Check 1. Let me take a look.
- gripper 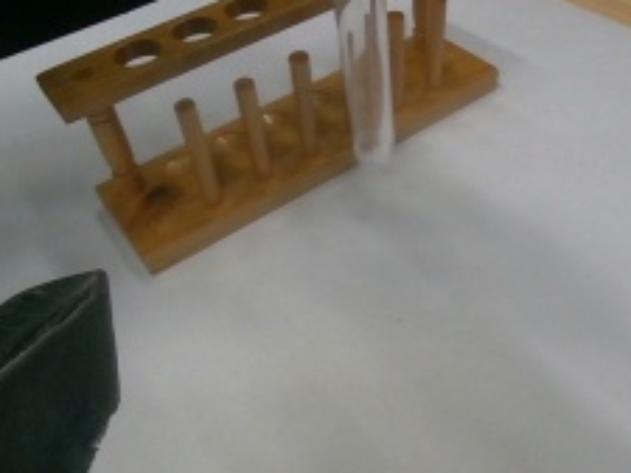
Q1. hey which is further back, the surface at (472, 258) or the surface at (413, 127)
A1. surface at (413, 127)

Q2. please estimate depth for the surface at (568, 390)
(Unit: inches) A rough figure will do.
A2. 9

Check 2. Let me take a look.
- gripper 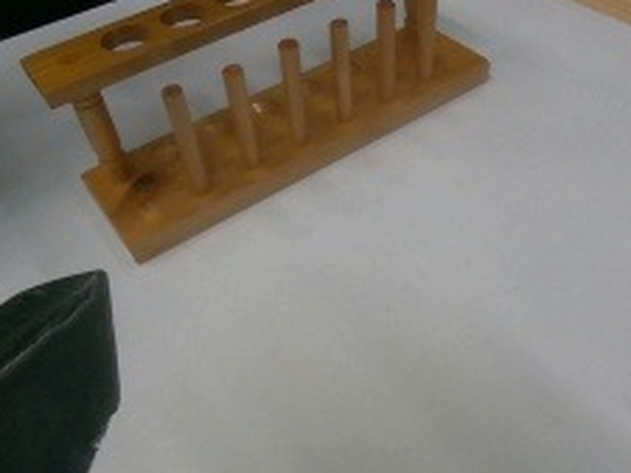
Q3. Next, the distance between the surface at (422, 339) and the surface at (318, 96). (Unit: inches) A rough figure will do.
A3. 7

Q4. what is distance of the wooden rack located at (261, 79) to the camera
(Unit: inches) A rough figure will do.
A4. 16

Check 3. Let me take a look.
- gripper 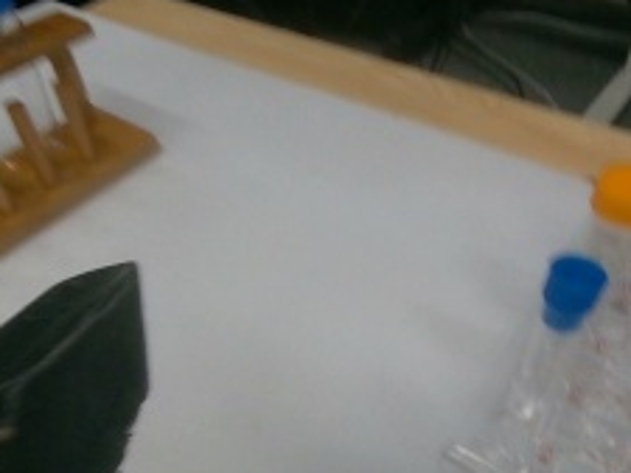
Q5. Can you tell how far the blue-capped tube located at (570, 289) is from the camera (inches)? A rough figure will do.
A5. 6

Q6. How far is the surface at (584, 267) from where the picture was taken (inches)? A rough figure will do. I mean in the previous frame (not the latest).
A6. 11

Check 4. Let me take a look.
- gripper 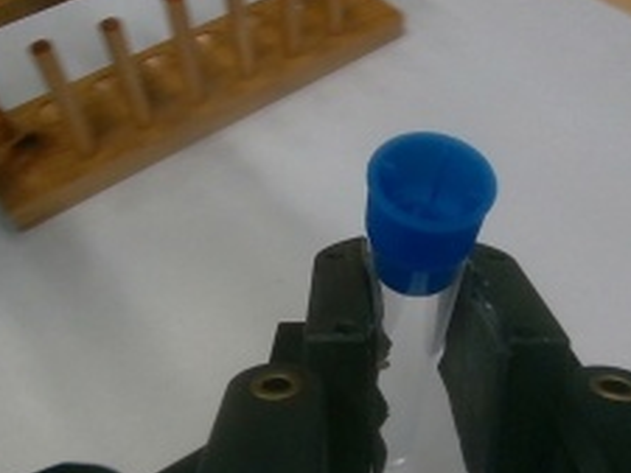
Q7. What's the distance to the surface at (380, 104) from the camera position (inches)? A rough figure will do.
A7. 13

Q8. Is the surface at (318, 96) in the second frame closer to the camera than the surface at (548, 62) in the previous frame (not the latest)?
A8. Yes

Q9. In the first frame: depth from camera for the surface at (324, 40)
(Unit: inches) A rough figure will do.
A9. 18

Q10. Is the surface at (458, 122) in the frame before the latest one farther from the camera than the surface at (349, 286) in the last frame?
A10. Yes

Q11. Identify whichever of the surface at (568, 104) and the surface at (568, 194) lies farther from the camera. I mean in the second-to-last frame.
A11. surface at (568, 104)

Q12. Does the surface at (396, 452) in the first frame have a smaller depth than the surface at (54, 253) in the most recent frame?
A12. Yes

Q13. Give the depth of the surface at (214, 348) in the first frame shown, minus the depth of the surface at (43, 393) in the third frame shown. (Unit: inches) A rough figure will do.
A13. 8

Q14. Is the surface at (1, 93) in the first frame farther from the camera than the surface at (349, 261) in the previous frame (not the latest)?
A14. Yes

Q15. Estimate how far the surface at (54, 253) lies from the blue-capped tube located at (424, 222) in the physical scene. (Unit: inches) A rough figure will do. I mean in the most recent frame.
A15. 10

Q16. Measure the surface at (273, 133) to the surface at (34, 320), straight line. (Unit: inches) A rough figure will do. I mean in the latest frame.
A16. 6

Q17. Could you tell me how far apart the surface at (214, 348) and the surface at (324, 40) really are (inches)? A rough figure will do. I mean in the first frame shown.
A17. 10

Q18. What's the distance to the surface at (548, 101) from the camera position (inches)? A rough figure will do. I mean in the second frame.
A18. 14

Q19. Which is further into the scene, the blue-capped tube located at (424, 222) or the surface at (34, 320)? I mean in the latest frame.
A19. surface at (34, 320)

